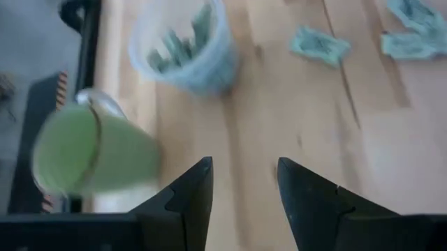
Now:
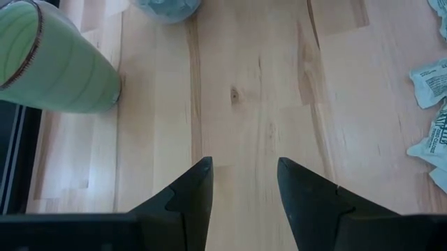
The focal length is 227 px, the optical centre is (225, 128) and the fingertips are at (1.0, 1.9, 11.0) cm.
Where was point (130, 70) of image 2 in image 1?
[171, 143]
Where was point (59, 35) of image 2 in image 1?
[114, 129]
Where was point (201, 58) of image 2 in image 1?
[238, 126]
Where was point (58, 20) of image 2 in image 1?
[110, 115]
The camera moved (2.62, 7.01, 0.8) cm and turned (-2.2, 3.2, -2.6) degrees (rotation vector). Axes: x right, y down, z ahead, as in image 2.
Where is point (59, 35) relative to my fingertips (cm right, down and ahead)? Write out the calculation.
Same point in image 1: (114, 129)
Lens distortion: small
With the camera's turn undone = (114, 129) rotated by (2.2, -3.2, 2.6) degrees = (98, 115)
Shift in y = 115 - 35 = 80 px
Pixels from centre = 115 - 128 = -13 px
Depth = (focal length * move down - pixels from centre * move ahead) / shift = (227 * 7.01 - (-13) * 0.8) / 80 = (1591.27 - (-10.4)) / 80 = 1601.67 / 80 = 20.0 cm
Right of the camera: about -14.8 cm
Down from the camera: about -8.3 cm
Offset = (right, down, depth) - fingertips = (-14.8, -8.3, 20.0) - (1.0, 1.9, 11.0) = (-15.8, -10.2, 9.0) cm
Between the fingers? no
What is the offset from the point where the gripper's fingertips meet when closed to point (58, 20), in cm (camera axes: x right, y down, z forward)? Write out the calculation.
Same point in image 1: (110, 115)
Lens distortion: small
With the camera's turn undone = (110, 115) rotated by (2.2, -3.2, 2.6) degrees = (94, 100)
Shift in y = 100 - 20 = 80 px
Pixels from centre = 100 - 128 = -28 px
Depth = (focal length * move down - pixels from centre * move ahead) / shift = (227 * 7.01 - (-28) * 0.8) / 80 = (1591.27 - (-22.4)) / 80 = 1613.67 / 80 = 20.2 cm
Right of the camera: about -15.1 cm
Down from the camera: about -9.7 cm
Offset = (right, down, depth) - fingertips = (-15.1, -9.7, 20.2) - (1.0, 1.9, 11.0) = (-16.1, -11.6, 9.2) cm
Between the fingers? no
